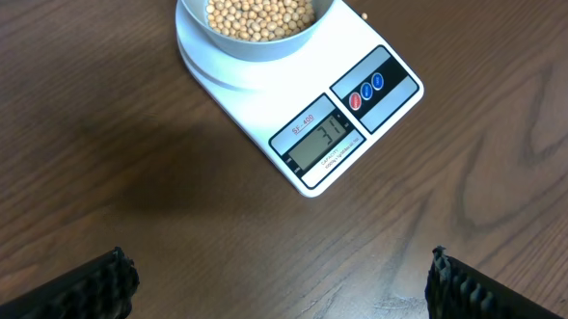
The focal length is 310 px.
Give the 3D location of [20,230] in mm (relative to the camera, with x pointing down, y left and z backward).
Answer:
(59, 219, -257)

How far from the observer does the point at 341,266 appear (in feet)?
0.857

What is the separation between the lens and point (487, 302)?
0.072 meters

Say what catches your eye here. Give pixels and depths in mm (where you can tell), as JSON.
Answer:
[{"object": "scale", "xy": [360, 133], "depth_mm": 272}, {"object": "bowl", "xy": [261, 41]}]

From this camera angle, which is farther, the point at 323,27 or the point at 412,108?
the point at 412,108

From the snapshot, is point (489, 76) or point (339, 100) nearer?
point (339, 100)

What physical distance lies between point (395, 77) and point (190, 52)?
0.594ft

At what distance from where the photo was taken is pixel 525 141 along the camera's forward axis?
0.295 meters

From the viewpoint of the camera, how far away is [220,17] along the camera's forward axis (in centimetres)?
25.8

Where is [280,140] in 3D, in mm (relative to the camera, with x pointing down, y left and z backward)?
(-16, 3, -263)

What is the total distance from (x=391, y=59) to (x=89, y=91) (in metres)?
0.280

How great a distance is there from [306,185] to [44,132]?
23.8 centimetres

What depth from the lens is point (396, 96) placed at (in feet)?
0.922

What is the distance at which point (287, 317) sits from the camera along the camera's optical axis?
250 millimetres

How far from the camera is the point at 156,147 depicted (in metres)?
0.278

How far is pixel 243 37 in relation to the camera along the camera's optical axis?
0.251 meters

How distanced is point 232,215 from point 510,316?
222mm

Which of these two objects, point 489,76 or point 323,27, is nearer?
point 323,27
